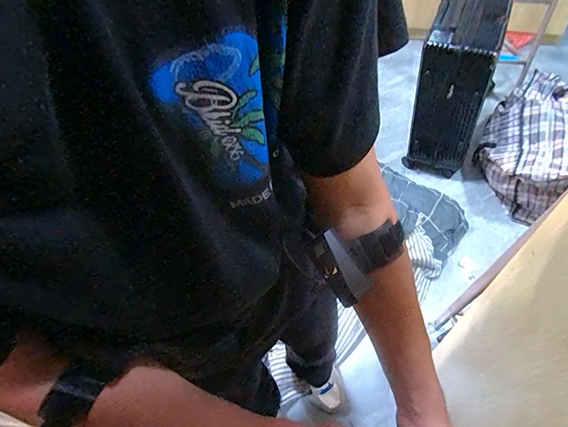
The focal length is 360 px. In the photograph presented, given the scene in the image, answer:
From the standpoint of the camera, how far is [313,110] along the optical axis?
26.0cm

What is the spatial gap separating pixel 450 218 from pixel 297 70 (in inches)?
54.81

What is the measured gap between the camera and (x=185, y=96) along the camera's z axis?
8.63 inches

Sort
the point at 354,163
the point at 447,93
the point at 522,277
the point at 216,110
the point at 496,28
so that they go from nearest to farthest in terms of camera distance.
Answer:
the point at 216,110, the point at 354,163, the point at 522,277, the point at 496,28, the point at 447,93

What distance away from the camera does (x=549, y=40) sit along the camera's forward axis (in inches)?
76.42

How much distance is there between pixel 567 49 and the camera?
6.853 feet

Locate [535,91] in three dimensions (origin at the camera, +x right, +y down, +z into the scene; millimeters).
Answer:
(1137, -550, 1515)

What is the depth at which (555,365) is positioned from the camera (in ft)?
1.04

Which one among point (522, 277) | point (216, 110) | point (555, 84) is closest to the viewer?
point (216, 110)

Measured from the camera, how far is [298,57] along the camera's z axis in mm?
228

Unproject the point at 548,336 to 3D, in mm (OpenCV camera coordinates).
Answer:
(294, 136, 354)

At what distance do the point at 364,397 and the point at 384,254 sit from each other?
1068mm

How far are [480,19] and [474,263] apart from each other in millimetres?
887

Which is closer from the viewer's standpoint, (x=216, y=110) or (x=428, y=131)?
(x=216, y=110)

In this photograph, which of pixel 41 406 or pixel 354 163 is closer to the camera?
pixel 354 163

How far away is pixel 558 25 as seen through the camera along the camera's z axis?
1.86 metres

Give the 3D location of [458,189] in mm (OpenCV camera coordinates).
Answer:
(798, -108, 1556)

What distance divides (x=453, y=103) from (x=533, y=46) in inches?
33.20

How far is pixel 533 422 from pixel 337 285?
25.3 cm

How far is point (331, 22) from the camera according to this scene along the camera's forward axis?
0.22 meters

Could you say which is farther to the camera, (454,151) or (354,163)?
(454,151)

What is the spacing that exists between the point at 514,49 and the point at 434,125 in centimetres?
72.1

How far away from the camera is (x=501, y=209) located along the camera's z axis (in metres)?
1.47
